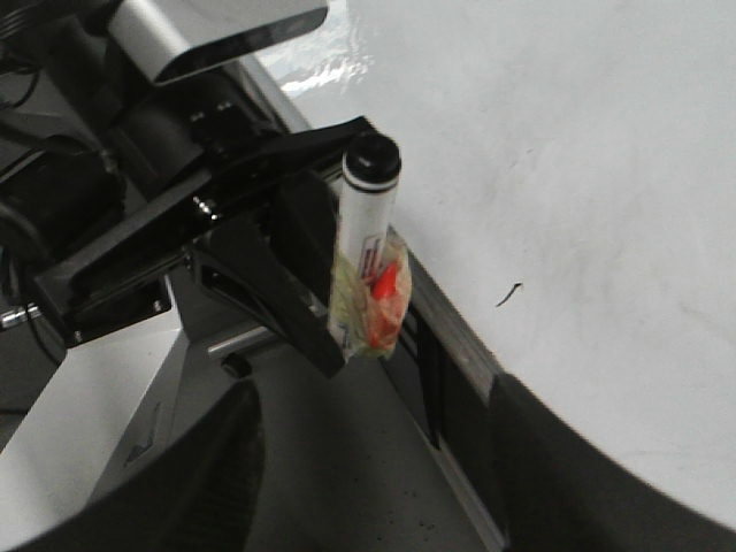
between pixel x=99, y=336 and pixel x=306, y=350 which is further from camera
pixel x=99, y=336
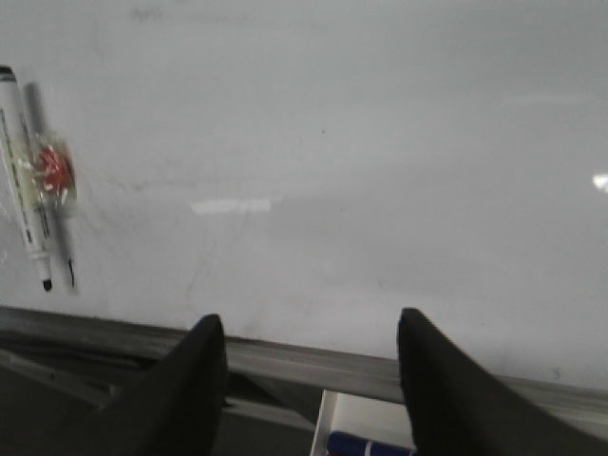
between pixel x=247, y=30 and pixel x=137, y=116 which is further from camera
pixel x=137, y=116
